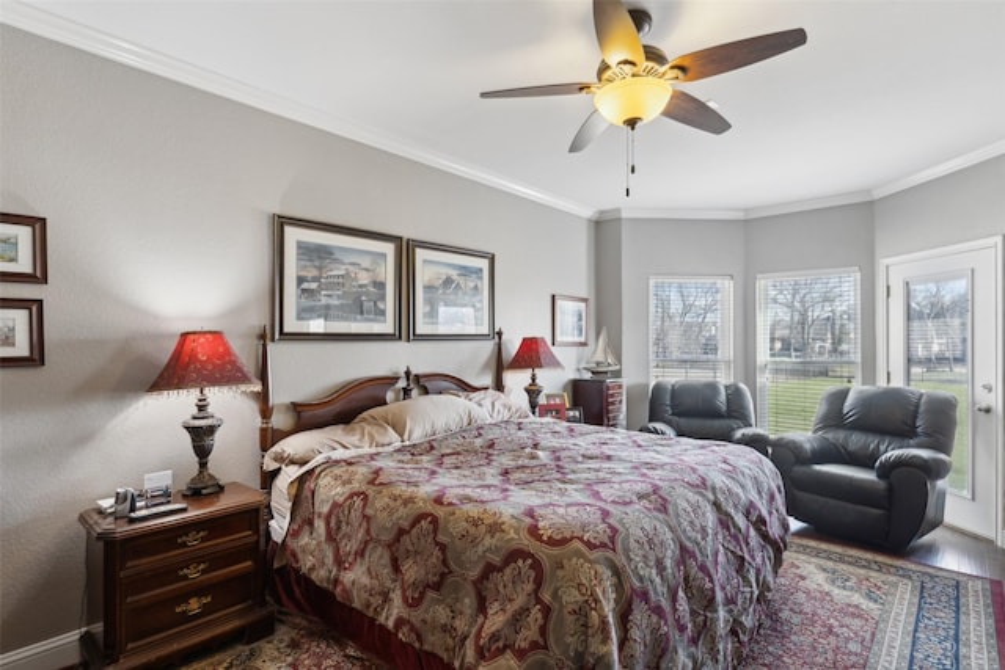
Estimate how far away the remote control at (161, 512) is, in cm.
216.8
